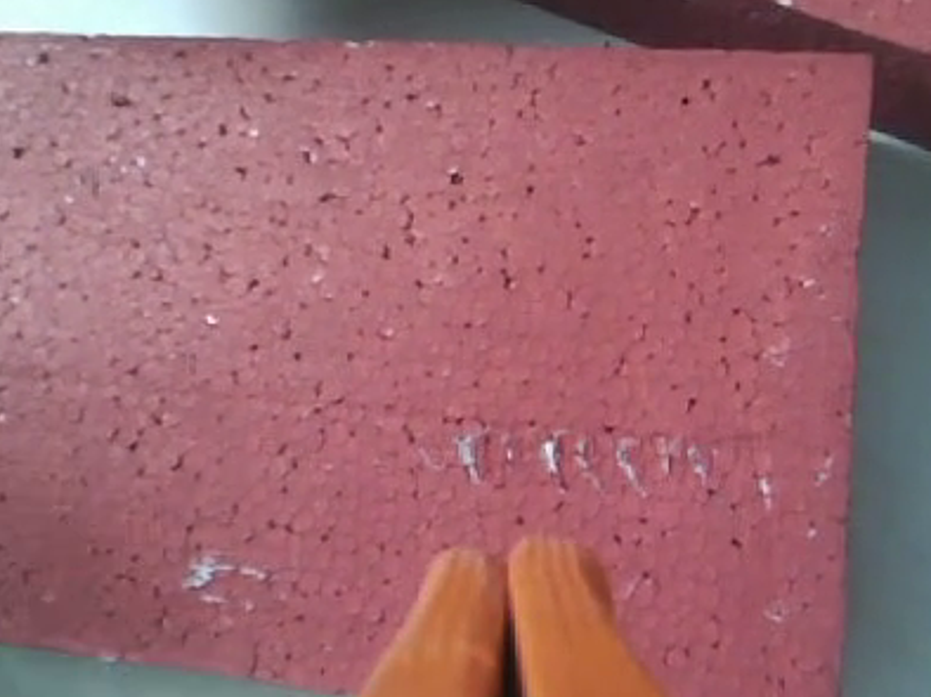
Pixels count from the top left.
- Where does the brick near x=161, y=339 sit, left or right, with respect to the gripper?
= left
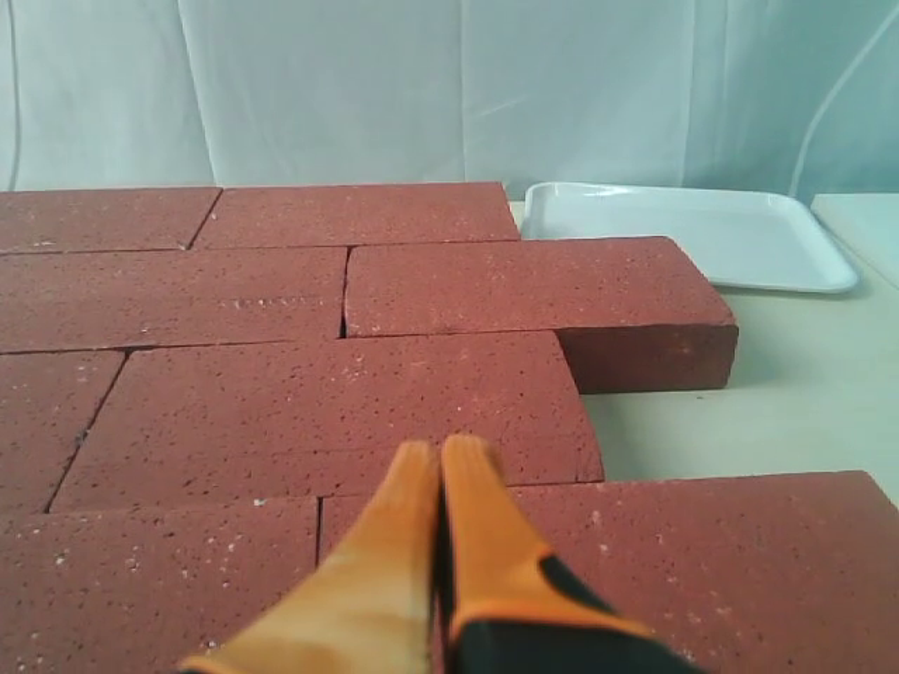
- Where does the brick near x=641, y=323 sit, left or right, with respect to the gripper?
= right
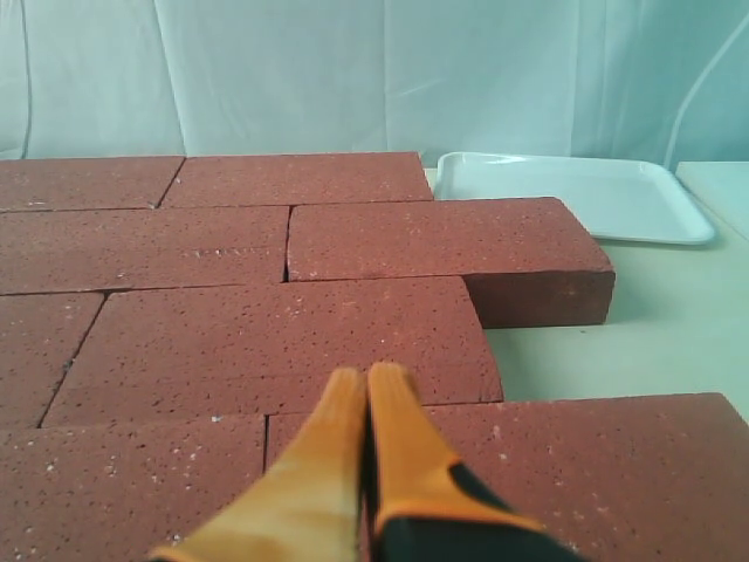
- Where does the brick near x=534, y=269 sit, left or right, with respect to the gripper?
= right
